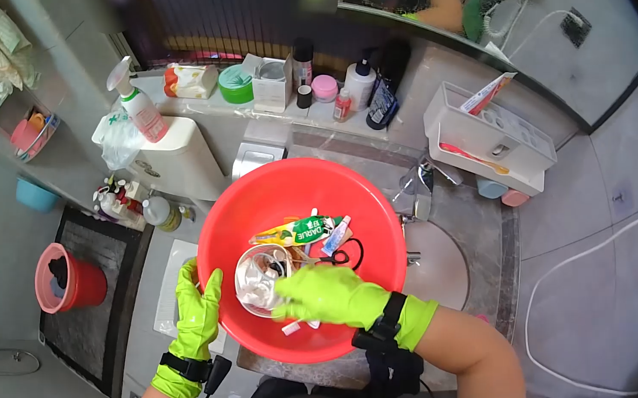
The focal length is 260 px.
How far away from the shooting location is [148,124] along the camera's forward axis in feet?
1.625

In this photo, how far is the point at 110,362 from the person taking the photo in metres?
0.914

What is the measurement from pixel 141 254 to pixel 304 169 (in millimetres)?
1214

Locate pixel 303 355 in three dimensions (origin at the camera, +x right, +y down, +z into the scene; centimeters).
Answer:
(-1.9, 24.8, 36.7)

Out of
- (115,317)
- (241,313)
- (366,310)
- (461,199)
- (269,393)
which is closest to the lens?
(366,310)

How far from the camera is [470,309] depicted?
1.694ft

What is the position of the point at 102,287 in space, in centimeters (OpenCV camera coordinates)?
(-124.8, 51.8, 108.7)

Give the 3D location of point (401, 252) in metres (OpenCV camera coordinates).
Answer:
(0.142, 0.089, 0.428)

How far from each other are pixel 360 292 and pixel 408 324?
0.080 metres

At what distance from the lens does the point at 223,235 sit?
17.54 inches

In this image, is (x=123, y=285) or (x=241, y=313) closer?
(x=241, y=313)

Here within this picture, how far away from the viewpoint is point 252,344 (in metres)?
0.360

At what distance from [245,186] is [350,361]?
0.412 metres

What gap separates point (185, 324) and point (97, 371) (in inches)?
57.63

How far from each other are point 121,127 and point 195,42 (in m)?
0.521

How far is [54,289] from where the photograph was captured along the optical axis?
77.9cm

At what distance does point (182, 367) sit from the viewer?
288mm

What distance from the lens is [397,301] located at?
312mm

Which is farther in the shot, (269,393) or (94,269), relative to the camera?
(94,269)

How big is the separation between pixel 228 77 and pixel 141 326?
1328 millimetres

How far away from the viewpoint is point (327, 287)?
33.4cm

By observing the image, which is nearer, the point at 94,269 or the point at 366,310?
the point at 366,310

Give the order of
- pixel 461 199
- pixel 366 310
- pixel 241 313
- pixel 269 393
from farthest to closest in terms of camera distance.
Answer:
pixel 461 199 → pixel 269 393 → pixel 241 313 → pixel 366 310
